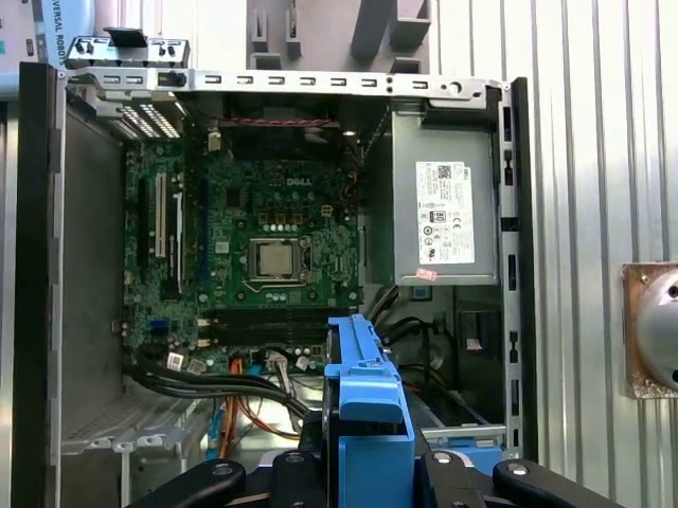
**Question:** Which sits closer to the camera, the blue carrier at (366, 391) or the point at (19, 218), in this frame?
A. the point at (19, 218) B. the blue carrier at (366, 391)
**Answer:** B. the blue carrier at (366, 391)

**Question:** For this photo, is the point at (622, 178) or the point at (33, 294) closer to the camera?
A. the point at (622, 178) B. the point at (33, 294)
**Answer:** B. the point at (33, 294)

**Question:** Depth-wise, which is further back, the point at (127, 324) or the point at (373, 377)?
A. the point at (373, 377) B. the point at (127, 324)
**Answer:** B. the point at (127, 324)

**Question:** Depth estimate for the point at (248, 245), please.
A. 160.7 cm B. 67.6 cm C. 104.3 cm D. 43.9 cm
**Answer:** D. 43.9 cm

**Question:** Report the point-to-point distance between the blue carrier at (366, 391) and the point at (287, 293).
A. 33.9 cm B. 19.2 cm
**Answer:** A. 33.9 cm

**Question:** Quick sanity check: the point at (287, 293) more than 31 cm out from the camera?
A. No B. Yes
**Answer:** B. Yes

